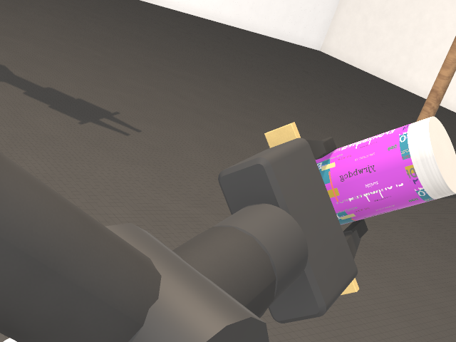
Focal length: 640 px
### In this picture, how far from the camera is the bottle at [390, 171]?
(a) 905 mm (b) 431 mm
(b) 431 mm

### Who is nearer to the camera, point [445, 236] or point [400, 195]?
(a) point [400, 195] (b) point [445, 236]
(a) point [400, 195]

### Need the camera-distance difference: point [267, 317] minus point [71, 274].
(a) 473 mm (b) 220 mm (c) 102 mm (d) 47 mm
(a) 473 mm

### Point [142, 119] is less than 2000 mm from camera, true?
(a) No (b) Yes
(b) Yes

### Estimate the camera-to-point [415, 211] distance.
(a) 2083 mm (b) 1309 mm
(b) 1309 mm

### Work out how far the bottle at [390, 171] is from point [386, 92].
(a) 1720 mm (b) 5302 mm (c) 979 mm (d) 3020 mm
(d) 3020 mm

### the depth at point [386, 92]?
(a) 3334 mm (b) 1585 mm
(a) 3334 mm

